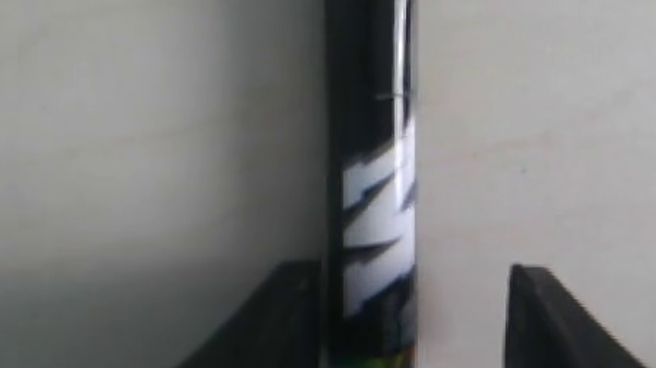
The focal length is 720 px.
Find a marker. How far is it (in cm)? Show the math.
Location: (373, 101)
Edge pixels: (328, 197), (415, 197)
Apparent size = 415 - 328 = 87 px
True size ≈ 1.3 cm
Distance = focal length · true size / apparent size = 720 · 1.3 / 87 = 10.8 cm
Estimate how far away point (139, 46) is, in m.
0.11
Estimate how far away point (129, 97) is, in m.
0.11
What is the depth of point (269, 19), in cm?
11.4
